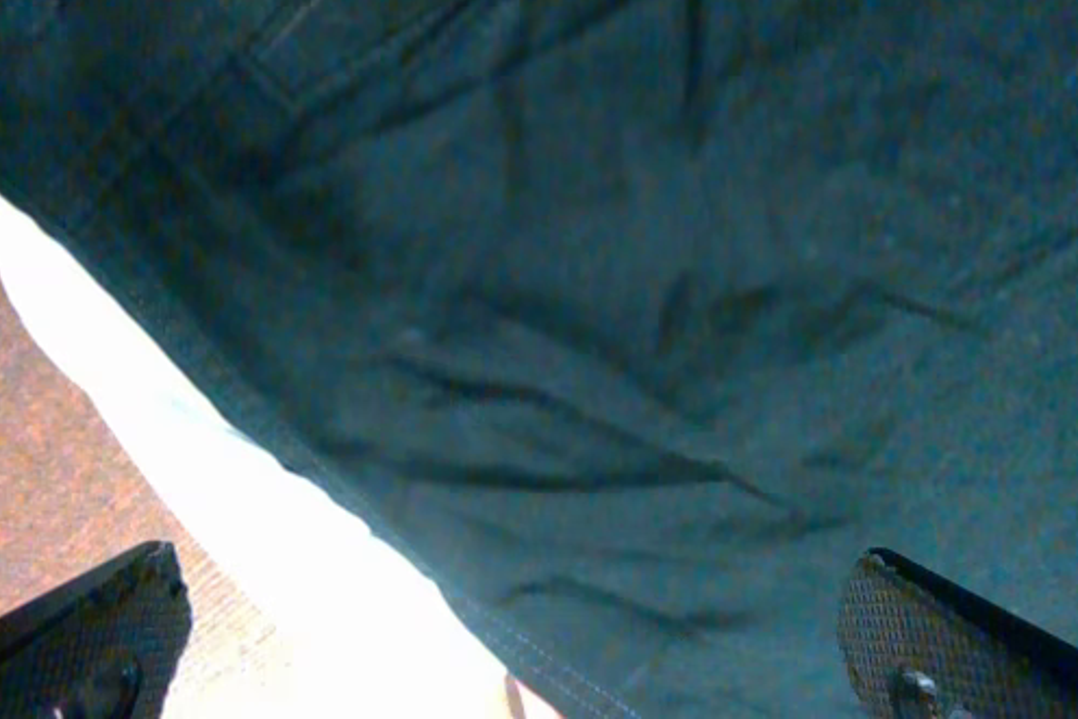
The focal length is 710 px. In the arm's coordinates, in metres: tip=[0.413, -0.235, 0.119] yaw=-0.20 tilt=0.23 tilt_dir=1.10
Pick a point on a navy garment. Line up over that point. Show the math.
Navy garment: at (681, 242)
Going straight down, the gripper lands at: (492, 373)
Gap right in the picture ≈ 0.051 m
Gap up in the picture ≈ 0.036 m
Picture right, in the arm's axes = (cos(yaw), sin(yaw)) = (cos(-0.20), sin(-0.20)) = (0.980, -0.199)
Picture up, in the arm's axes = (-sin(yaw), cos(yaw)) = (0.199, 0.980)
Move = gap right × picture right + gap up × picture up = 0.051 × (0.980, -0.199) + 0.036 × (0.199, 0.980) = (0.057, 0.025) m
Goal = tip + move = (0.413, -0.235) + (0.057, 0.025) = (0.470, -0.210) m
Distance to move = √(0.057² + 0.025²) = 0.062 m
Lined up before the move (within 0.02 m)? 0.062 ≥ 0.02, so no
